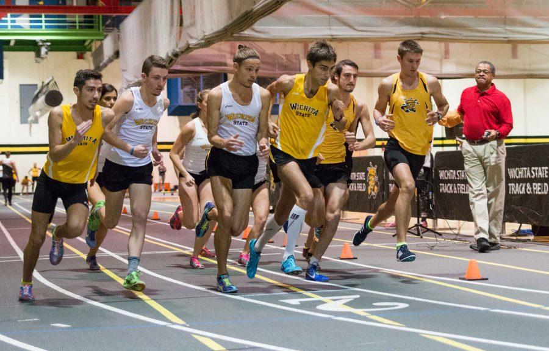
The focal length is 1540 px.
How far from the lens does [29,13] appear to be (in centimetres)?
5450

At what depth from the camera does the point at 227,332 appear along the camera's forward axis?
10070 mm

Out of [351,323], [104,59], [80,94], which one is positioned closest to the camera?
[351,323]

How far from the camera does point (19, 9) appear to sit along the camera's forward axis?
5444 cm

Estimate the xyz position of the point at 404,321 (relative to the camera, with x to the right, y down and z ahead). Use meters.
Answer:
(0.90, 1.01, 10.66)

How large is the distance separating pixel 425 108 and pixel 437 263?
241 cm

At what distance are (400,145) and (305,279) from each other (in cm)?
179

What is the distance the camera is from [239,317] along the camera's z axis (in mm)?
11187

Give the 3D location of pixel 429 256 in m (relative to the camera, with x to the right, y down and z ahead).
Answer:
(1.91, 1.00, 18.94)

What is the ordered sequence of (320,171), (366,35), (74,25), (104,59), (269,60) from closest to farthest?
(320,171) < (366,35) < (269,60) < (104,59) < (74,25)

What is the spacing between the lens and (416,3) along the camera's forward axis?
101 ft

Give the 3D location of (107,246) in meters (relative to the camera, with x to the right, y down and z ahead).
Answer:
(-2.57, 1.08, 23.56)

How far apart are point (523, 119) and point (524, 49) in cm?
3492

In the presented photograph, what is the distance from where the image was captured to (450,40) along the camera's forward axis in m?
31.5

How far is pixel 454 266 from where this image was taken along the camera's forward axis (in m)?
16.9

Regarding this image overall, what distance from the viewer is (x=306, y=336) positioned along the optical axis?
32.1ft

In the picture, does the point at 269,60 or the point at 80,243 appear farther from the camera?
the point at 269,60

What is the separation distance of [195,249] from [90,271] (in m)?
1.23

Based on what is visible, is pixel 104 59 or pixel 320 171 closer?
pixel 320 171

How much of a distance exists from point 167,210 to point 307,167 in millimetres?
31489

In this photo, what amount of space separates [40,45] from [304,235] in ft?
165

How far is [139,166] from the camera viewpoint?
14.0 m

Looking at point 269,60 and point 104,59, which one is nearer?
point 269,60
